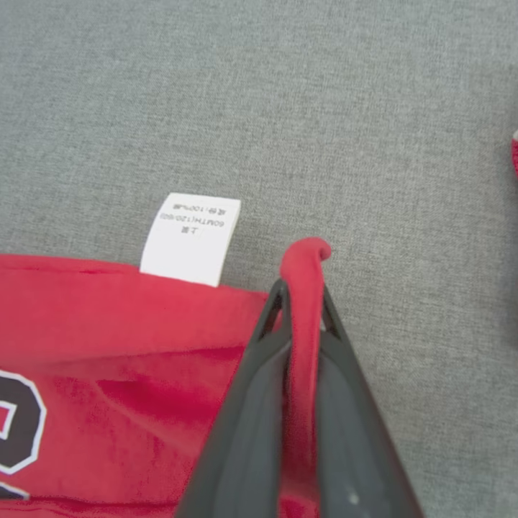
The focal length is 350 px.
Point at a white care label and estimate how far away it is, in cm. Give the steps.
Position in the image: (191, 238)
Opposite edges: (151, 225), (228, 246)
Span in the image = sqrt((228 - 151)**2 + (246 - 225)**2) = 80 px
True span ~ 2.6 cm
Distance = focal length * true span / span in the image = 350 * 2.6 / 80 = 11.4 cm
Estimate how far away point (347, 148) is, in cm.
16.9
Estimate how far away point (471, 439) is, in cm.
13.9
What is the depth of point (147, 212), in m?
0.171
